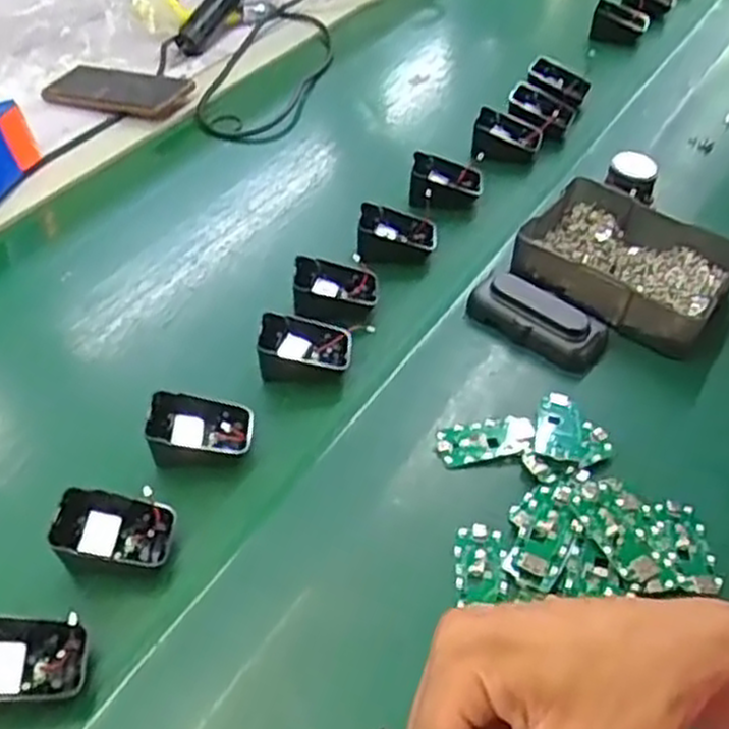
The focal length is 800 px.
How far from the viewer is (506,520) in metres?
0.509

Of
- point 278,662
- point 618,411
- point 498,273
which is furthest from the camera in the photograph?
point 498,273

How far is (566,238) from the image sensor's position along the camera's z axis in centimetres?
70.8

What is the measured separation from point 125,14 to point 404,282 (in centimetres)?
61.0

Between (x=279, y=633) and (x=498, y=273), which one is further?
(x=498, y=273)

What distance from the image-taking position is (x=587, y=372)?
1.966 feet

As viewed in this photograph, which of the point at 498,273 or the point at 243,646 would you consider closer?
the point at 243,646

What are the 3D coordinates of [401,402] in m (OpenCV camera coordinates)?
(0.027, 0.028, 0.584)

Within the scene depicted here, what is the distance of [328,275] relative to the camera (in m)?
0.659

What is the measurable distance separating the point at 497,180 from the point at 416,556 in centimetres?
43.8

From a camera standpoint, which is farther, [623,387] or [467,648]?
[623,387]

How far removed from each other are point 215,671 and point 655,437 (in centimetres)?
32.9

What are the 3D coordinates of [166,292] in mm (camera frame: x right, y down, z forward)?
(-168, -61, 677)

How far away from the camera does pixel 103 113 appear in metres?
0.888

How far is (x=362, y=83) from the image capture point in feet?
3.980

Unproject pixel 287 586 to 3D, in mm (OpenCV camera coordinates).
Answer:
(-47, 135, 487)

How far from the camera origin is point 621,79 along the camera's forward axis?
1070mm

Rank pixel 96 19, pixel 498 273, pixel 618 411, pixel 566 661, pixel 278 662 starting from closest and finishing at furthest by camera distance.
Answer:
pixel 566 661, pixel 278 662, pixel 618 411, pixel 498 273, pixel 96 19

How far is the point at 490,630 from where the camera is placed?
0.270 metres

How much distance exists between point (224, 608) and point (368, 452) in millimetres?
142

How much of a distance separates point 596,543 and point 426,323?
239mm

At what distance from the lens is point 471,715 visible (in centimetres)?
26.5

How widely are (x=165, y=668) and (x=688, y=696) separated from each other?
0.973 feet
